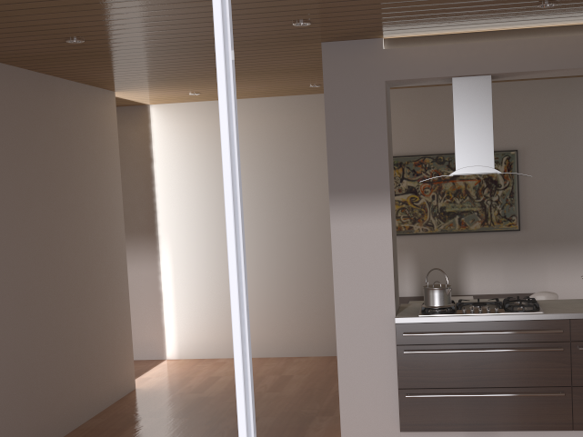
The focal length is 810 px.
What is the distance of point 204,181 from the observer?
850 centimetres

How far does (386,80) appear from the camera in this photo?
5167 mm

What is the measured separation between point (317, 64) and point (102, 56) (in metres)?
1.61

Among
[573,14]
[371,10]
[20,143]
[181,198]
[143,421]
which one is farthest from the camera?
[181,198]

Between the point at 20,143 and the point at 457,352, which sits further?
the point at 20,143

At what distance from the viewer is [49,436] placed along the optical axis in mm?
5908

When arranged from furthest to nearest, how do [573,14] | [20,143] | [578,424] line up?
1. [20,143]
2. [578,424]
3. [573,14]

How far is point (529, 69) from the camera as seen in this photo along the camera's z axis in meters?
4.98

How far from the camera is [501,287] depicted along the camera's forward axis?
795 cm

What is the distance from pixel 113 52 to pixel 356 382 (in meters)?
2.67

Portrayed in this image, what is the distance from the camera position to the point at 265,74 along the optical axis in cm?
660

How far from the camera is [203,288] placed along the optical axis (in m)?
8.56

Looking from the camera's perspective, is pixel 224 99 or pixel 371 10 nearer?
pixel 224 99

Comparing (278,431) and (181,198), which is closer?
(278,431)

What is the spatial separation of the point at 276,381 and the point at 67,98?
3062 mm

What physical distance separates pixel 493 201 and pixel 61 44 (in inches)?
179

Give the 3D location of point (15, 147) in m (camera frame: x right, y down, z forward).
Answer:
(-1.88, -0.48, 5.68)

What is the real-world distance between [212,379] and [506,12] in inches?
180

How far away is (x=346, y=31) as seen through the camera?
488 centimetres

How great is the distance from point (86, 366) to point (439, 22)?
12.7 feet

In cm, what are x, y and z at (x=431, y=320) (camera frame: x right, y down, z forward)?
(90, 65, 511)

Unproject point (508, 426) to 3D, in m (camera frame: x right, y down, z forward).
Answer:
(1.39, 1.33, 5.04)

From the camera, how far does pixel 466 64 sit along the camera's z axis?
506cm
